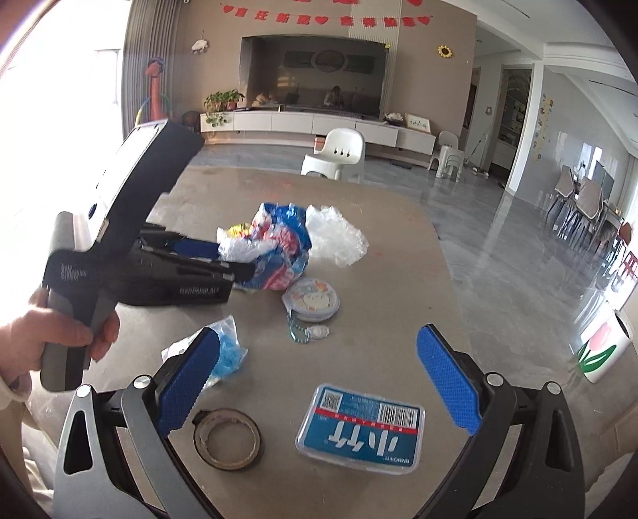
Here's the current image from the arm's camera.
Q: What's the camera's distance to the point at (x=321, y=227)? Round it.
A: 29cm
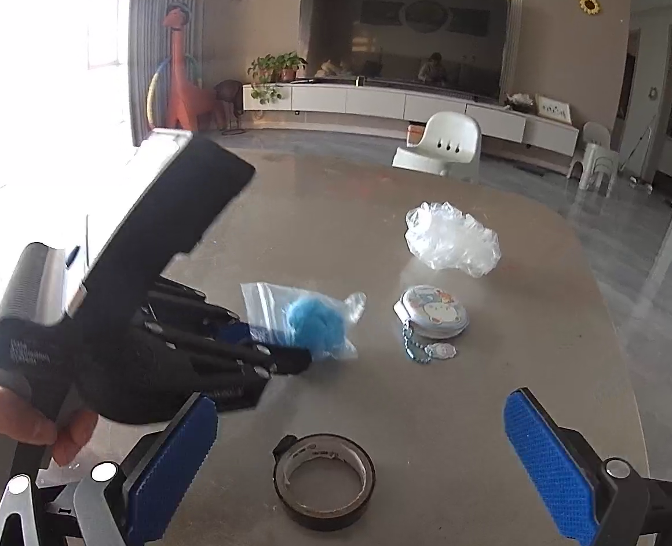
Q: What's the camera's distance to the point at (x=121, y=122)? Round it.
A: 229cm
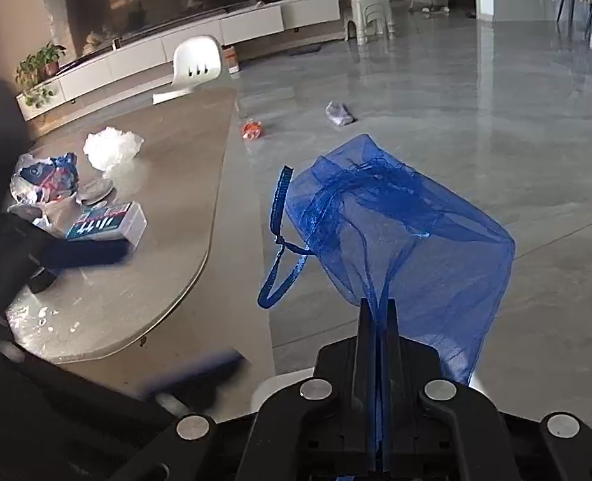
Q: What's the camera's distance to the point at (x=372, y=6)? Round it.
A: 250cm
